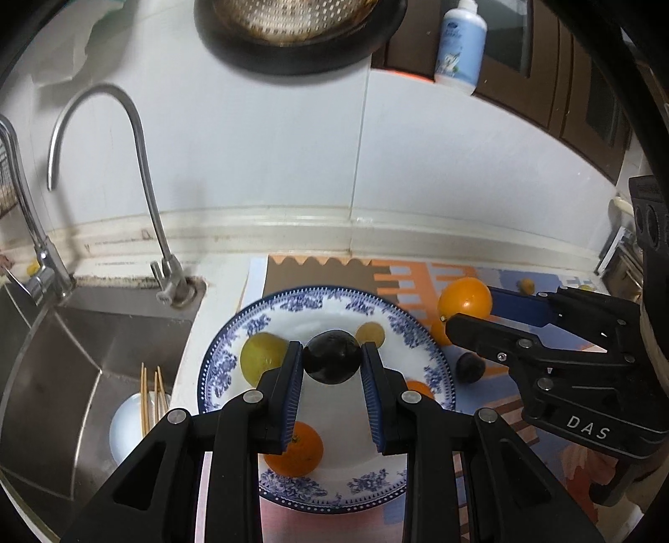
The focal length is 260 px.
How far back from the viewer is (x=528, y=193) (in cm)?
31.2

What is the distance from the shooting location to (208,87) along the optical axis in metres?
0.204

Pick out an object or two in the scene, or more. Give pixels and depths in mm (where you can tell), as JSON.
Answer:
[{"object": "orange", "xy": [301, 449], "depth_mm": 136}, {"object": "steel sink", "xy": [63, 376]}, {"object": "patterned mat", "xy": [481, 271], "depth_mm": 348}, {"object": "small yellow fruit", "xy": [370, 334], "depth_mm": 226}, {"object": "dark round fruit", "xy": [333, 366], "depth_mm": 108}, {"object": "blue-and-white plate", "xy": [218, 364], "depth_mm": 199}]

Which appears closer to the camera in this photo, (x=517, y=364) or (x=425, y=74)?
(x=517, y=364)

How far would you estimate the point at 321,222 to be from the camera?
33.0cm

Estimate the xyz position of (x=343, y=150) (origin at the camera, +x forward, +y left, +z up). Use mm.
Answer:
(277, -14, 158)

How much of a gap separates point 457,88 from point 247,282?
36.7 cm

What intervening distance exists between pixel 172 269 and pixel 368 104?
0.294 meters

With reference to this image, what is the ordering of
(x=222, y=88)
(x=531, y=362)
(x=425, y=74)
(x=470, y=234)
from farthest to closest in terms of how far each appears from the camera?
(x=470, y=234)
(x=425, y=74)
(x=222, y=88)
(x=531, y=362)

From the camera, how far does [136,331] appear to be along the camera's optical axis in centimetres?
24.4

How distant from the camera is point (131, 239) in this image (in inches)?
12.08

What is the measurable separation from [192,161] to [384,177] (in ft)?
0.809

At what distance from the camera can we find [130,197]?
10.96 inches

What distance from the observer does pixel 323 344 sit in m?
0.111

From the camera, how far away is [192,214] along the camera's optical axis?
1.020ft

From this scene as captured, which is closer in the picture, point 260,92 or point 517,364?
point 517,364

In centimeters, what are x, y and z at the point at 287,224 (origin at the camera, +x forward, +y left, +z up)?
(32.5, 5.7, 7.7)

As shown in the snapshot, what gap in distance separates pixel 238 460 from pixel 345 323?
0.688 feet
